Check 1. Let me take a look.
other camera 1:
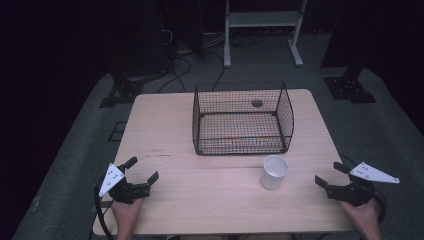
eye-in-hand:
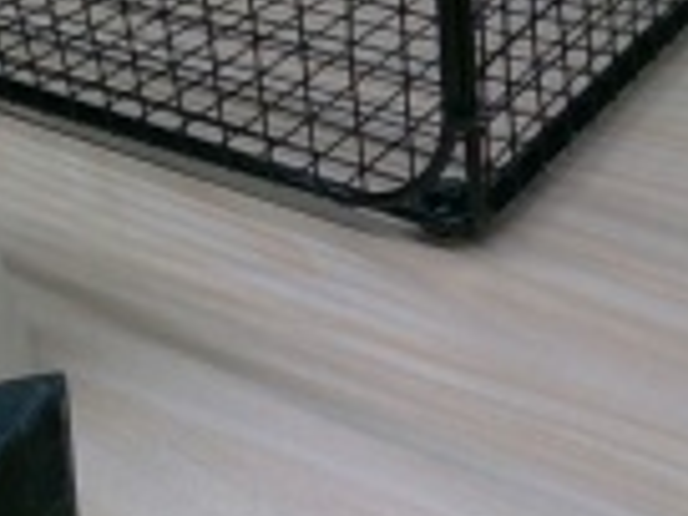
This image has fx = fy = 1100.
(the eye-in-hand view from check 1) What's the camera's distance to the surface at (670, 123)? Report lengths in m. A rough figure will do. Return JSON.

{"value_m": 0.28}

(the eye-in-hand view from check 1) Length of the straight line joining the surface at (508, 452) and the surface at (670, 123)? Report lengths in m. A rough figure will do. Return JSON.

{"value_m": 0.12}

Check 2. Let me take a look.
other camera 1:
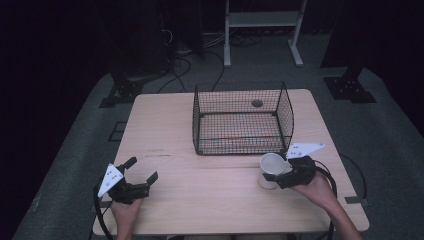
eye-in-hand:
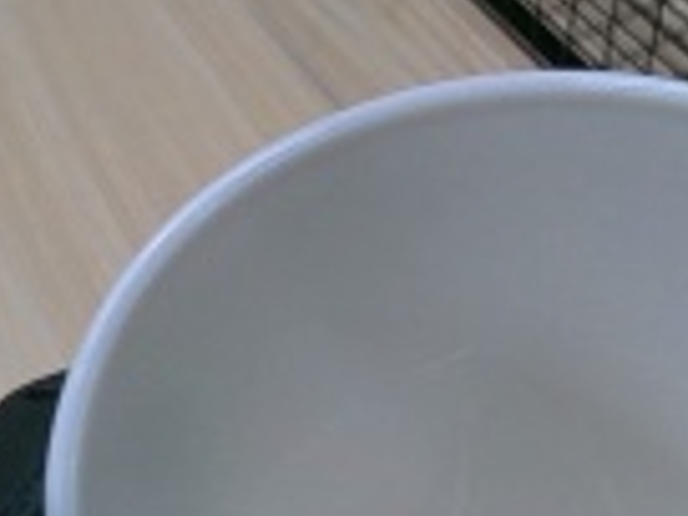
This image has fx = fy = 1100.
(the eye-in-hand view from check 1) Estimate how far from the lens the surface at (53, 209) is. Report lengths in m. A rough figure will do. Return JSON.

{"value_m": 0.28}

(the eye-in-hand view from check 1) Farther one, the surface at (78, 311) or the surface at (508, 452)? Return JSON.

{"value": "surface at (78, 311)"}

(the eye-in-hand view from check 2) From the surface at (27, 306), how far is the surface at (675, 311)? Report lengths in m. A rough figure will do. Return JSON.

{"value_m": 0.18}

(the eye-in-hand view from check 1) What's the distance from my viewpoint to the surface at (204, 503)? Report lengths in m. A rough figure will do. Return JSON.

{"value_m": 0.20}

